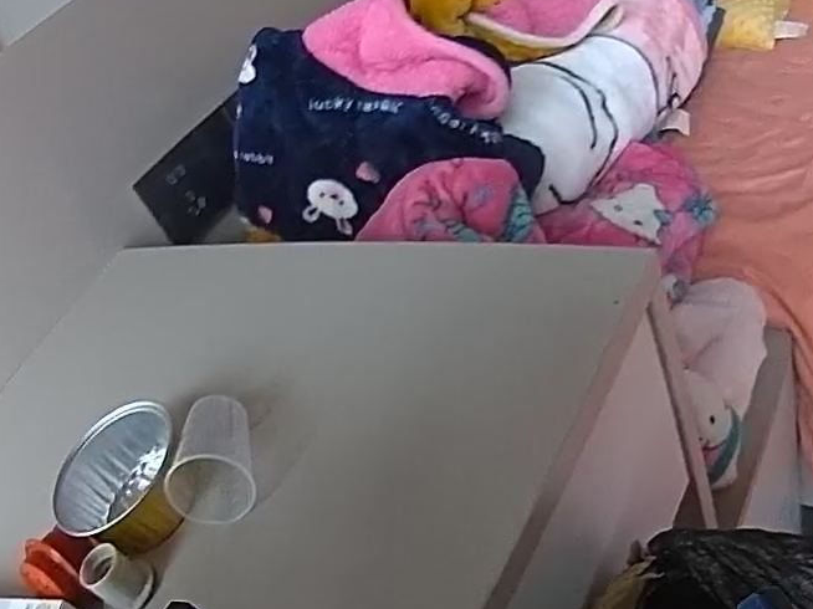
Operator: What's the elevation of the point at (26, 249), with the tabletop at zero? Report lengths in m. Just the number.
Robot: 0.065
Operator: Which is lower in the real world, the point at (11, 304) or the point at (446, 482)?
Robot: point at (446, 482)
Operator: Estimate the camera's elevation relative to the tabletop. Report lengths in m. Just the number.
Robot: 0.236
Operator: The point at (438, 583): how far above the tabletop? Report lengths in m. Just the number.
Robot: 0.000
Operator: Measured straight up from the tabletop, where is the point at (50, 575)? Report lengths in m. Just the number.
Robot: 0.034
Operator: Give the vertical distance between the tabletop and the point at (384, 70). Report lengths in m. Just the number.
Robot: 0.031
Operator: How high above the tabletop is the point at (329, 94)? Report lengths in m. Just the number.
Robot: 0.032
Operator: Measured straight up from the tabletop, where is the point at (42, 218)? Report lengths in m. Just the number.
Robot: 0.075
